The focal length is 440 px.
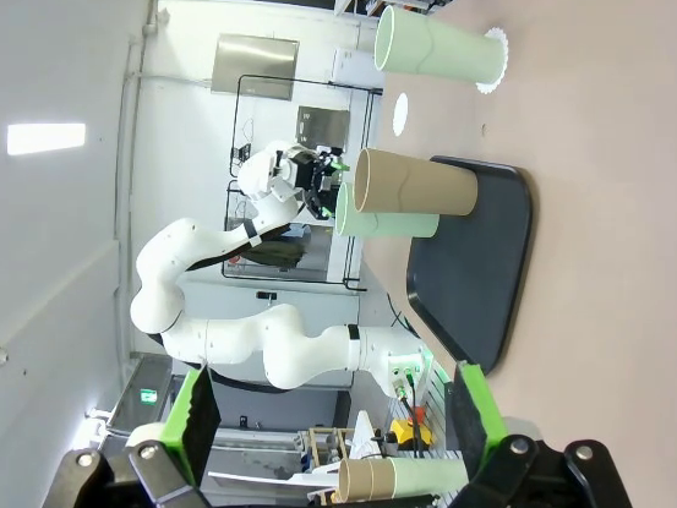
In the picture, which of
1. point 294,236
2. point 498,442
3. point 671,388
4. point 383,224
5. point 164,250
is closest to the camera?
point 498,442

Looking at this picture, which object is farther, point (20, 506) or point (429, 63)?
point (20, 506)

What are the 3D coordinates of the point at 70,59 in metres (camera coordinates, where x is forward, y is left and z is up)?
(2.488, 1.860, 1.366)

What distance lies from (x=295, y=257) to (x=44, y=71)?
2805 mm

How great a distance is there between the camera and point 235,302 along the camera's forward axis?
440.6 centimetres

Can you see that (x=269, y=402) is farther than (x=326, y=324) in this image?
Yes

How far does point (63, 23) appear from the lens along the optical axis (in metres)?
2.257

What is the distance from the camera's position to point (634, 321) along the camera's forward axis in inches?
11.66

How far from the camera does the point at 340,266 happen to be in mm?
4593

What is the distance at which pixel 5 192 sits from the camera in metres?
2.041

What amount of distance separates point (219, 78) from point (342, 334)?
363.8cm

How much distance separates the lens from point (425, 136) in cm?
79.5

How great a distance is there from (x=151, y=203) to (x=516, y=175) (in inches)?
169.06

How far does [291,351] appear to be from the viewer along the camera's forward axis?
0.965 metres

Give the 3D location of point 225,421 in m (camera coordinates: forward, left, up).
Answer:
(5.083, 1.378, -2.069)

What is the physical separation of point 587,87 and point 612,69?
3.9 centimetres

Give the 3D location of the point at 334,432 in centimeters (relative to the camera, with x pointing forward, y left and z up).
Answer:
(379.5, 2.6, -161.6)

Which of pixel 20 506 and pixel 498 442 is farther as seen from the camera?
pixel 20 506

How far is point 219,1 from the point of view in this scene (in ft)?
12.280

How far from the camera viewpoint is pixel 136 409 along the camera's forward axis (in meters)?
4.014

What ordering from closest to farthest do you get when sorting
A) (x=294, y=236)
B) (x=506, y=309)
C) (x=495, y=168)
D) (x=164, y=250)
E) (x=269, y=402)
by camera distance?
1. (x=506, y=309)
2. (x=495, y=168)
3. (x=164, y=250)
4. (x=294, y=236)
5. (x=269, y=402)

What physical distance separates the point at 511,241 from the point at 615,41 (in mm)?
257

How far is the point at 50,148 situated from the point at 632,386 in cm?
321.0
